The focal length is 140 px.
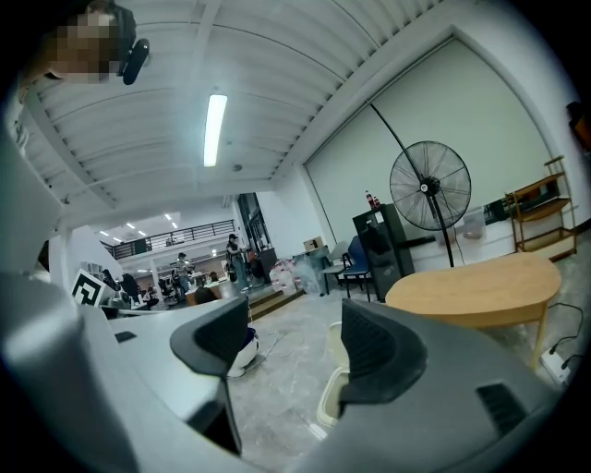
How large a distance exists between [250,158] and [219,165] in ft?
2.092

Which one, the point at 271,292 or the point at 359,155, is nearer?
the point at 359,155

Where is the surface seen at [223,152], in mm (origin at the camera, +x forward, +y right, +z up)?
(2108, -1232, 1419)

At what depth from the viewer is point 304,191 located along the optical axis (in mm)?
2812

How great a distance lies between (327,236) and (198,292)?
7.373ft

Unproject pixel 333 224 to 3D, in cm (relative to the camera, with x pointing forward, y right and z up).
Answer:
(264.6, 79.3, 18.3)

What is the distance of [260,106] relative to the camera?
1.543m

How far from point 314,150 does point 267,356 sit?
324.5cm

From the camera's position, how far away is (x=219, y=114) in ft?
3.734

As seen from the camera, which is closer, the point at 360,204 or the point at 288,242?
the point at 360,204

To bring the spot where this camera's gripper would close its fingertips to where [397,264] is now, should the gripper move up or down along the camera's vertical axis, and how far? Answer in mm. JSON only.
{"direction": "down", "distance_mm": 254}

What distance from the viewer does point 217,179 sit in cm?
273.7

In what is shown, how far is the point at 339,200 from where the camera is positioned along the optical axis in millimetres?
2421

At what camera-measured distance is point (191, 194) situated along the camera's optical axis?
2519mm

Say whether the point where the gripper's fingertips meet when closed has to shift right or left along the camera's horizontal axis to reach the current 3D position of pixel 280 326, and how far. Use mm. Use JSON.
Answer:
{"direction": "left", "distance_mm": 163}

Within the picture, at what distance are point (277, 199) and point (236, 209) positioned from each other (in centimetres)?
194.5

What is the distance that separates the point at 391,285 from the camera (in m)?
1.252

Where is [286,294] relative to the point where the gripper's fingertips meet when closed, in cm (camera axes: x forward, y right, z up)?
(252.0, -11.8, -115.1)

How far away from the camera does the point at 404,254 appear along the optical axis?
122.2cm

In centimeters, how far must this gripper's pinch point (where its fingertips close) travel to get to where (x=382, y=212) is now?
143.1

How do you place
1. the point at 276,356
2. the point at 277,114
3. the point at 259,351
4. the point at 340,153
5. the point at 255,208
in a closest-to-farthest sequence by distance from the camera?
the point at 276,356, the point at 259,351, the point at 277,114, the point at 340,153, the point at 255,208

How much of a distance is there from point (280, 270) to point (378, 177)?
7.796 feet

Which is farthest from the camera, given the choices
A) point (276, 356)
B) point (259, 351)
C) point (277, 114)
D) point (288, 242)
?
point (288, 242)

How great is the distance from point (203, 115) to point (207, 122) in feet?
1.201

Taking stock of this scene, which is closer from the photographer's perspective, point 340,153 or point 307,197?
point 340,153

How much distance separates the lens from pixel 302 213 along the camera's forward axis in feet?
9.886

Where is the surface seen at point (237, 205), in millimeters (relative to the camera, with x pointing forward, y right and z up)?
(4816, -2004, 1013)
